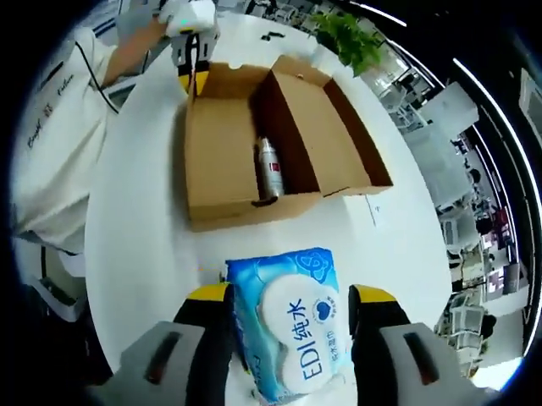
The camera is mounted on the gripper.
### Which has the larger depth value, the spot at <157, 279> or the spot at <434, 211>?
The spot at <434, 211>.

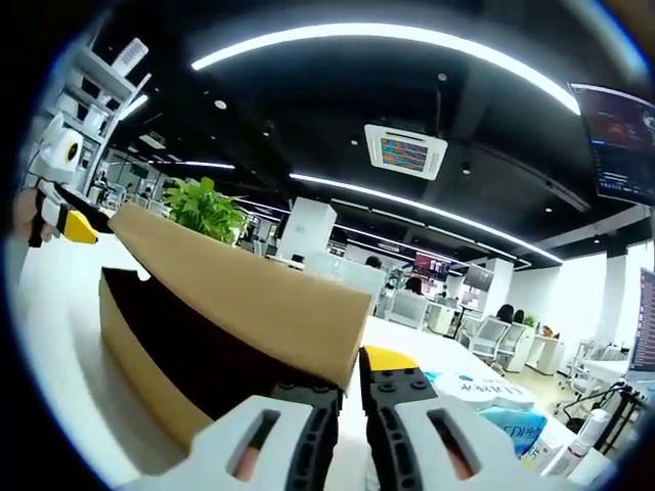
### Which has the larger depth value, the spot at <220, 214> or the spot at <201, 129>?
The spot at <201, 129>.

